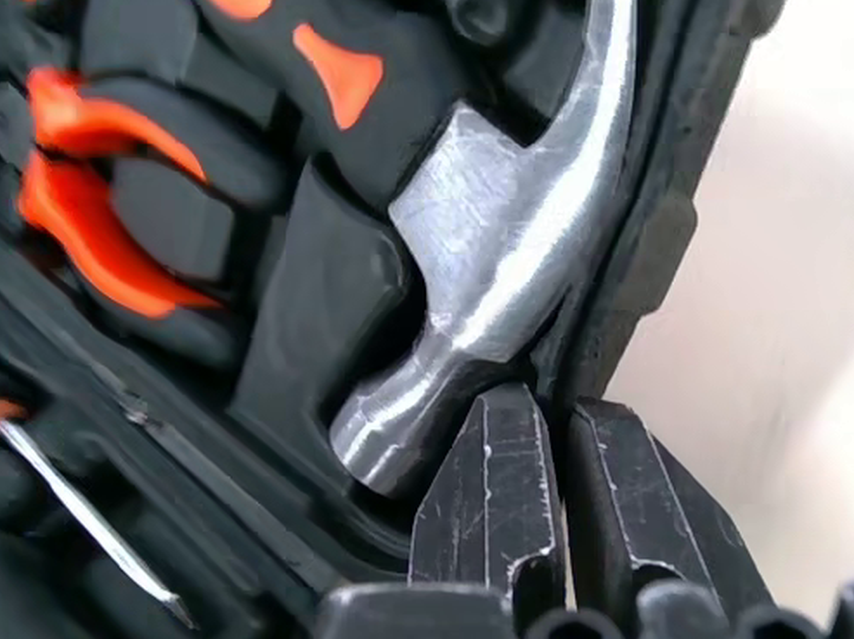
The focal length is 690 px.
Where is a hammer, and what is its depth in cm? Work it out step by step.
Position in the image: (508, 271)
Edge pixels: (339, 462), (636, 25)
Size in pixels = √((636 − 339)² + (462 − 25)²) = 528 px
Physical size ≈ 6.8 cm
Distance from the camera = focal length × physical size ÷ size in pixels = 690 × 6.8 ÷ 528 = 8.9 cm
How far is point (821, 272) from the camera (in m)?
0.17
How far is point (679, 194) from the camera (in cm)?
7.6
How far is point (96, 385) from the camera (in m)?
0.13
